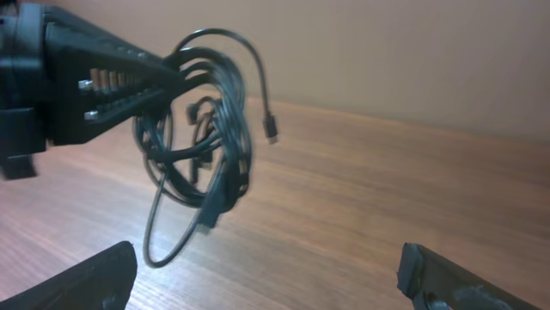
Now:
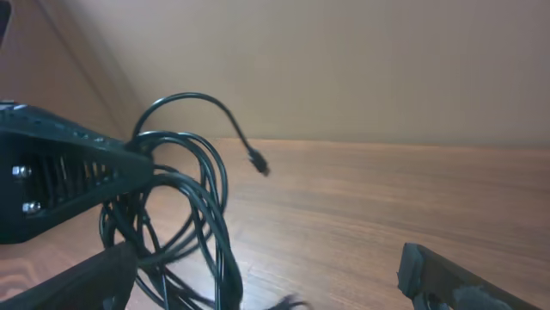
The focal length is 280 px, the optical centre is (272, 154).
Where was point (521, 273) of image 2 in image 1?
[417, 214]
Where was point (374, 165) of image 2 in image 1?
[315, 126]
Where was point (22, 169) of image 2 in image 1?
moved
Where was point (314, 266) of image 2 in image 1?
[253, 204]
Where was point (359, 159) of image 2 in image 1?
[302, 120]
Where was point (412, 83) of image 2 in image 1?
[359, 56]
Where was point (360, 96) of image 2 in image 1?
[312, 60]
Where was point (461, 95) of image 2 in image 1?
[397, 73]
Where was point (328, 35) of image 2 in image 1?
out of view
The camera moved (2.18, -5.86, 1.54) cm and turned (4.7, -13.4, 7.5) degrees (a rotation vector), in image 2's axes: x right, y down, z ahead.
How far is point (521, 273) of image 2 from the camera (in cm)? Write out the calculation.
In image 1: (417, 214)
Lens distortion: small
Corrected for the turn = (417, 214) rotated by (-4.7, 13.4, -7.5) degrees = (528, 223)
Disparity in y = 223 − 273 = -50 px
Pixels from centre = 223 − 154 = 69 px
Depth = (focal length × move down − pixels from centre × move ahead) ÷ disparity = (280 × (-5.86) − 69 × 1.54) ÷ (-50) = (-1640.8 − 106.26) ÷ (-50) = -1747.06 ÷ (-50) = 34.9 cm
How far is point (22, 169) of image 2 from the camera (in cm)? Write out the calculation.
In image 1: it moved, so can't triangulate
Depth by eye ≈ 14.4 cm
